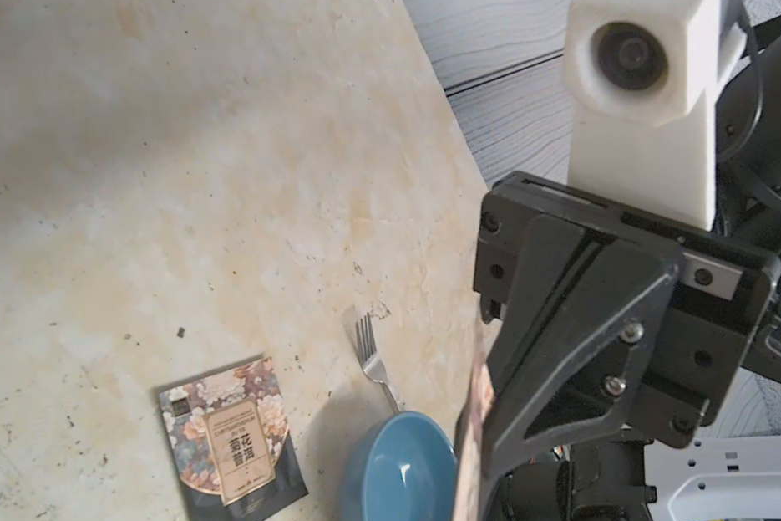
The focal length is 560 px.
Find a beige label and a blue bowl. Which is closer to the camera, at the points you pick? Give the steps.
Beige label: at (241, 453), depth ~ 33.2 cm
Blue bowl: at (398, 495), depth ~ 41.3 cm
Depths: 33.2 < 41.3
Answer: beige label
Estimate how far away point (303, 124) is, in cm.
44.1
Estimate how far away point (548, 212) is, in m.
0.183
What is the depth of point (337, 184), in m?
0.458
